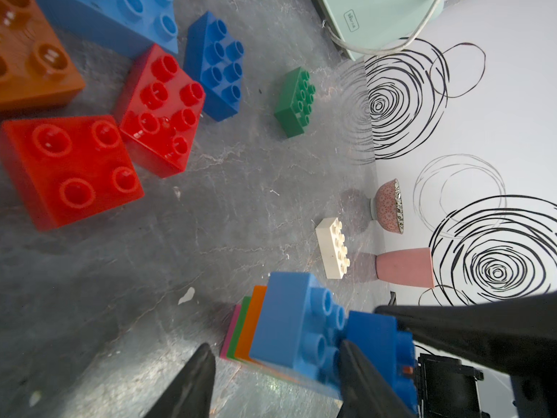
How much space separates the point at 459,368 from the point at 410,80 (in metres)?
0.653

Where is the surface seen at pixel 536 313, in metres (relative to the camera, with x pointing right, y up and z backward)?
(0.092, -0.035, -0.087)

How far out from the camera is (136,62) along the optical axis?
0.387 feet

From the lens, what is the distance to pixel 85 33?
0.334ft

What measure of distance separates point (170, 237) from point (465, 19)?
33.49 inches

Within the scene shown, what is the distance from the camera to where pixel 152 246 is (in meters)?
0.119

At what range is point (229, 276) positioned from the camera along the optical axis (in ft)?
0.529

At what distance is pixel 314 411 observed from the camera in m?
0.239

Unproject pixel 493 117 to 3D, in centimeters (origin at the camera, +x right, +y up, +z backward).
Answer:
(51.5, 20.6, -59.0)

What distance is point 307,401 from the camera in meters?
0.229

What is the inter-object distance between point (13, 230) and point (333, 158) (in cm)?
35.1

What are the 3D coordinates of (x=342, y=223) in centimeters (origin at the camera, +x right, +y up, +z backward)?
(10.1, -2.1, -38.1)

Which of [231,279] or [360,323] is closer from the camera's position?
[360,323]

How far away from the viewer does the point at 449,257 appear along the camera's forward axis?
637 mm

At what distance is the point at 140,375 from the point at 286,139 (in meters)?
0.213

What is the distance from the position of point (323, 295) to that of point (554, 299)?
0.269 feet

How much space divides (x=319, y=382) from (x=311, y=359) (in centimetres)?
1.4

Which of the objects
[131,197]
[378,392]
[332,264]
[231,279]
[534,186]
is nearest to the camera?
[378,392]

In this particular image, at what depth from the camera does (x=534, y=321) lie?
0.284 ft

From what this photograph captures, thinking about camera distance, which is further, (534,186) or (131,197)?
(534,186)

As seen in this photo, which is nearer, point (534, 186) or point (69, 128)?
point (69, 128)

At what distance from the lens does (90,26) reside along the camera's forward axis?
0.323 ft

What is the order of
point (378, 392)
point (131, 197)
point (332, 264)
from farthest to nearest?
point (332, 264), point (131, 197), point (378, 392)
